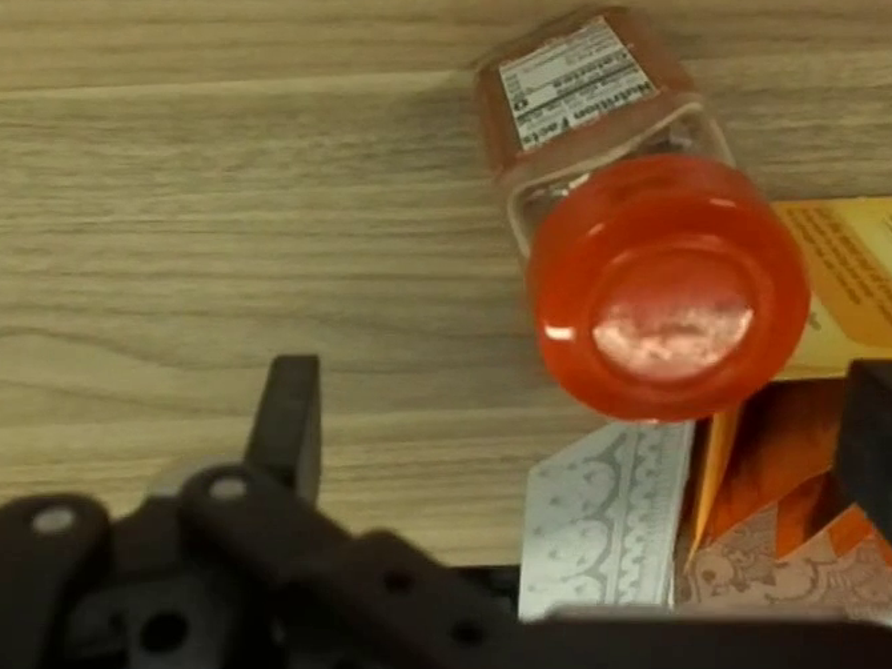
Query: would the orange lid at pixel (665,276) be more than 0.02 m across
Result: yes
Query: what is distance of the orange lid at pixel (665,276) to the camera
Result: 15.3 cm
